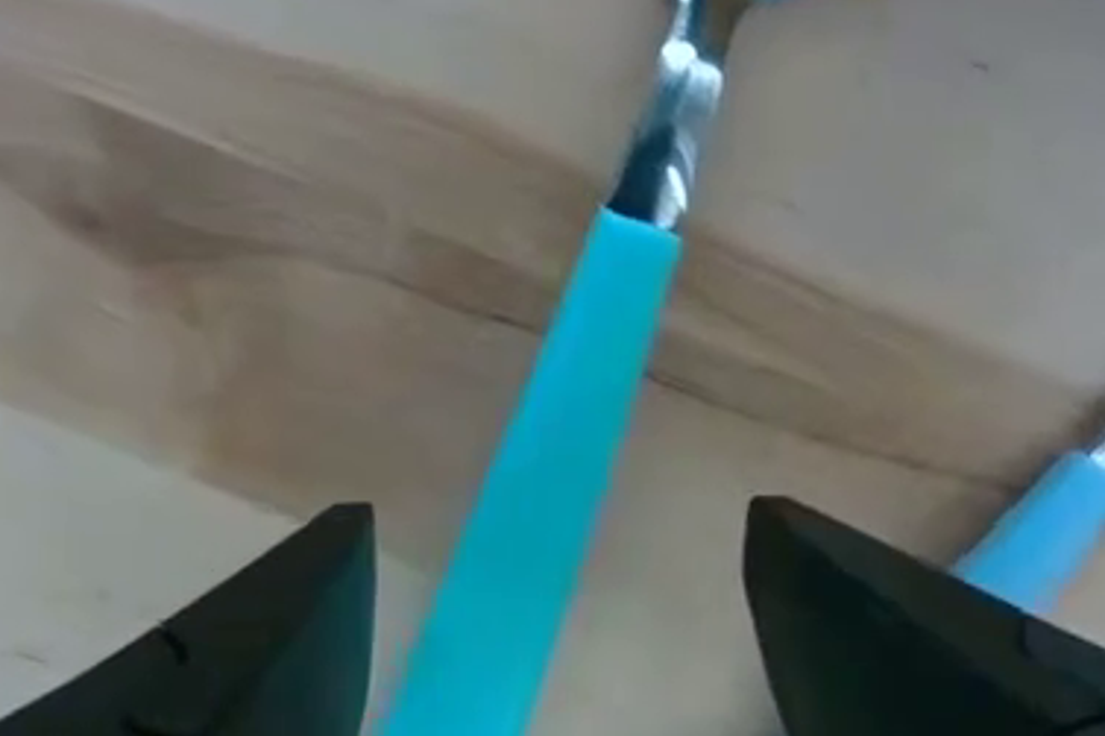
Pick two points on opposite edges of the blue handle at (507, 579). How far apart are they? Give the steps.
True size ≈ 1.6 cm
Edges: (452, 561), (569, 600)
Size in pixels = √((569 − 452)² + (600 − 561)²) = 123 px
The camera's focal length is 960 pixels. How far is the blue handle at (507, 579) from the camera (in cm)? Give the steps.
Depth = focal length × true size ÷ size in pixels = 960 × 1.6 ÷ 123 = 12.5 cm
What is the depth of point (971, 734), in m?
0.072
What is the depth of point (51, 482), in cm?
13.5
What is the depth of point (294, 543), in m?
0.094
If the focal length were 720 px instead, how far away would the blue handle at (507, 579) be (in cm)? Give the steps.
Depth = focal length × true size ÷ size in pixels = 720 × 1.6 ÷ 123 = 9.4 cm
